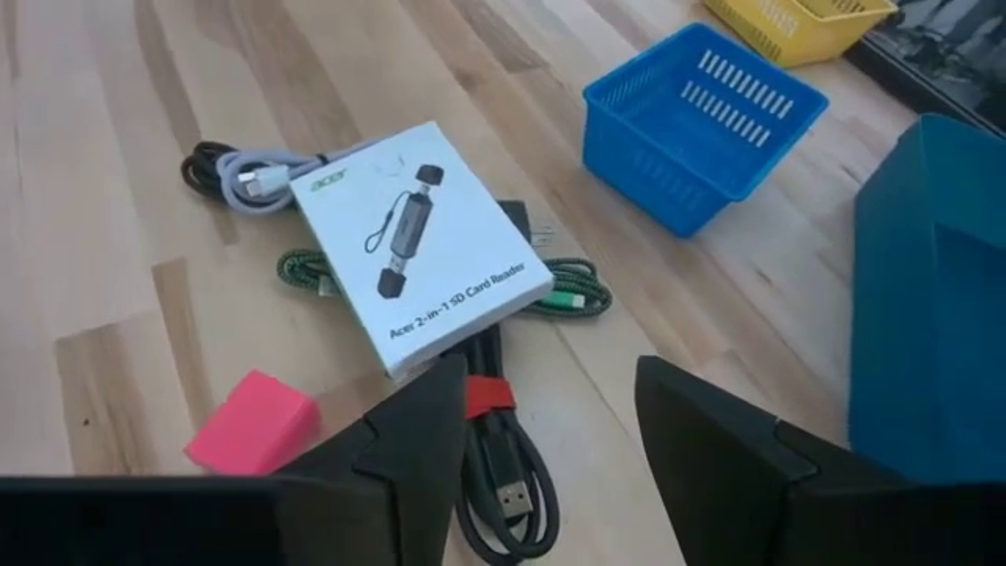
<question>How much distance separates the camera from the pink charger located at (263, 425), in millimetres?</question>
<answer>195 mm</answer>
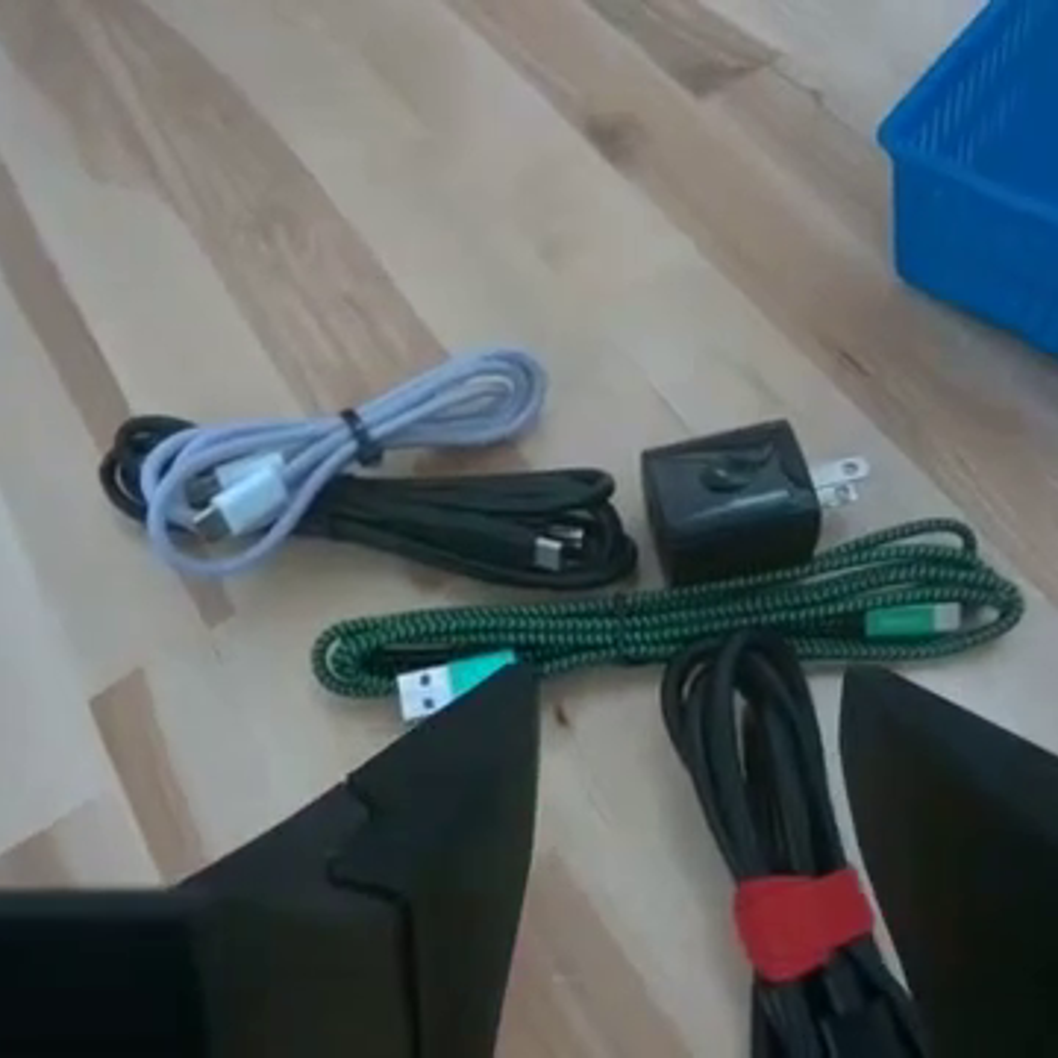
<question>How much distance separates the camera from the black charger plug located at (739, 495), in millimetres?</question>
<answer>233 mm</answer>
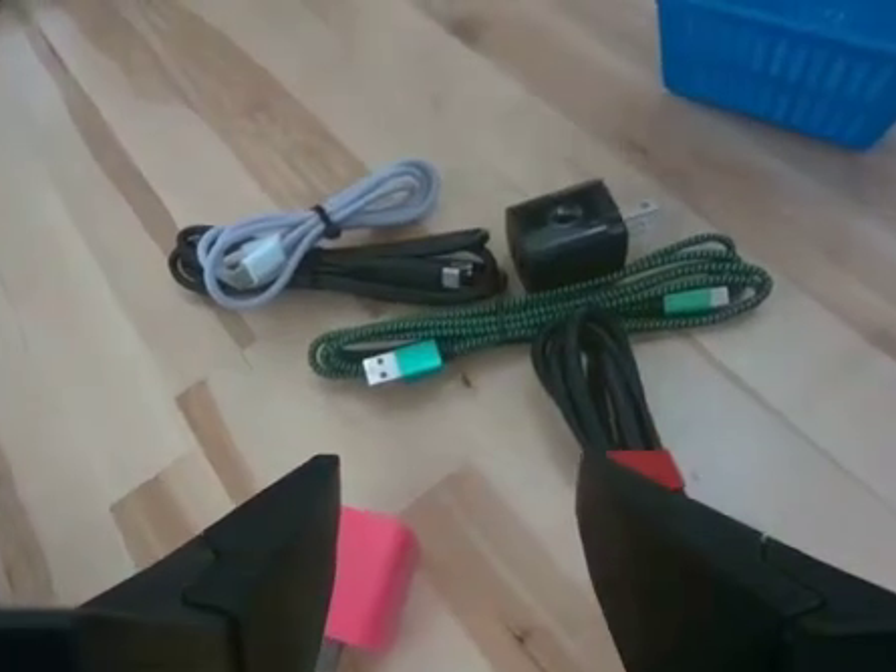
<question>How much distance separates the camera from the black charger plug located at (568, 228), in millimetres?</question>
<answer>245 mm</answer>
